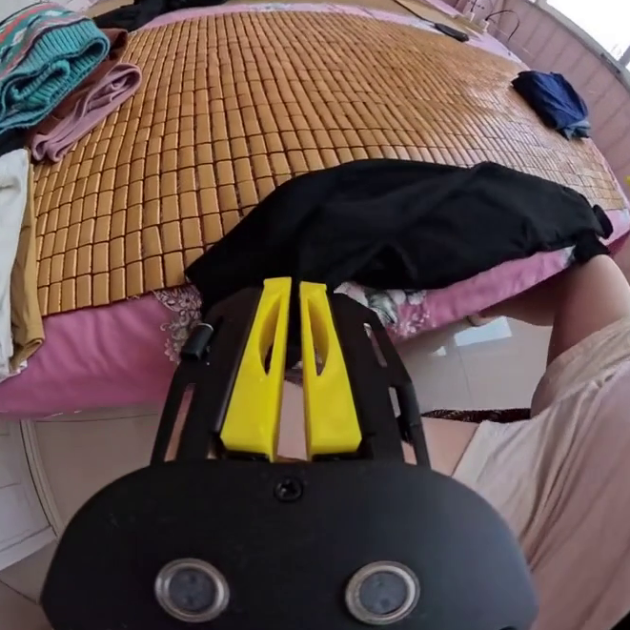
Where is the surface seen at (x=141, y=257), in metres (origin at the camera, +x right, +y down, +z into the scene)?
(-0.220, -0.067, 0.291)

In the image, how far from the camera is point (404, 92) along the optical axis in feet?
1.532

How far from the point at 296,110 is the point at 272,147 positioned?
116 mm

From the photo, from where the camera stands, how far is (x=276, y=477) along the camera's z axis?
0.176 ft

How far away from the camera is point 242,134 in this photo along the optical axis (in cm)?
35.2

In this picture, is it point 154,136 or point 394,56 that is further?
point 394,56

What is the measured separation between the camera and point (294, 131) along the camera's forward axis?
0.371 m

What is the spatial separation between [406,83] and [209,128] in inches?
19.69

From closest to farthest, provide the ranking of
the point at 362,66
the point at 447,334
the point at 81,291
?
1. the point at 81,291
2. the point at 362,66
3. the point at 447,334

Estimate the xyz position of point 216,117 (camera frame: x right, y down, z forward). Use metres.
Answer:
(-0.166, -0.333, 0.357)

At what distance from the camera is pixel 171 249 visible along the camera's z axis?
29.6cm

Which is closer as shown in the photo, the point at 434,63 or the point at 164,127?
the point at 164,127

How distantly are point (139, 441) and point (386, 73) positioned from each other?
4.203ft

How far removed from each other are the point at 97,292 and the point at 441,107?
777mm

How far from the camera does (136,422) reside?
2.372ft

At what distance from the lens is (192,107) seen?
35.5 cm

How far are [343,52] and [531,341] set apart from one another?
4.744 feet

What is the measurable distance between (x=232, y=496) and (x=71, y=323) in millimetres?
370

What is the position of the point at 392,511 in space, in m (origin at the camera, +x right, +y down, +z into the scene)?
(0.017, 0.042, 0.048)

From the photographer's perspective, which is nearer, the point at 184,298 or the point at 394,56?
the point at 184,298

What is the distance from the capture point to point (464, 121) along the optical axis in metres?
0.474

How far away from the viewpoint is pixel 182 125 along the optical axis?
0.341m

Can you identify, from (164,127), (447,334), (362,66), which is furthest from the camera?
(447,334)
